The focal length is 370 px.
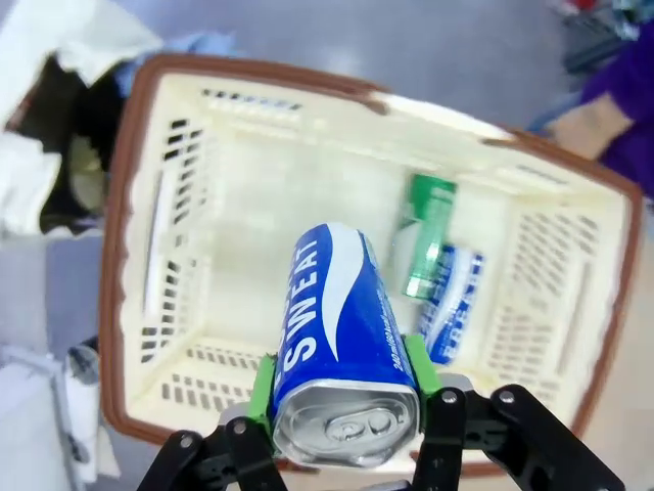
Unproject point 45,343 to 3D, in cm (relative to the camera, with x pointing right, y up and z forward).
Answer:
(-124.6, -33.4, 121.7)

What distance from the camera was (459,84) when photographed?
1.16 m

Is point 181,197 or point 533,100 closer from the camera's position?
point 181,197

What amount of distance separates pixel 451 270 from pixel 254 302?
0.22 metres

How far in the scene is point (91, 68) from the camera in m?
0.57

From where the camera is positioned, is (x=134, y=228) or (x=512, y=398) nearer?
(x=512, y=398)

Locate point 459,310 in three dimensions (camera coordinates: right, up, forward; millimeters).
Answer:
(133, -48, 377)

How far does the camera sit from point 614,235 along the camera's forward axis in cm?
24.5

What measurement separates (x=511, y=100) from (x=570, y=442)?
4.668 ft

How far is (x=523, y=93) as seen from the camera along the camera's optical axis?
1.18 meters

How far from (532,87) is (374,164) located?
3.981ft

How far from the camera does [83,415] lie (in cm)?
124.3

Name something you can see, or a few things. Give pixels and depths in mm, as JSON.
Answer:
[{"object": "blue-and-white can", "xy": [452, 299], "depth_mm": 377}, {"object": "green can", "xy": [429, 236], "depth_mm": 369}, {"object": "Shopping basket", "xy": [154, 256], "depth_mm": 255}]

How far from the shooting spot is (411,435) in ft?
0.37

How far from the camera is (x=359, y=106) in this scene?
0.21m

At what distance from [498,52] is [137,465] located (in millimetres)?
2292

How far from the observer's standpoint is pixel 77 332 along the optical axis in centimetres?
122.6

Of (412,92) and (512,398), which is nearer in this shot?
(512,398)
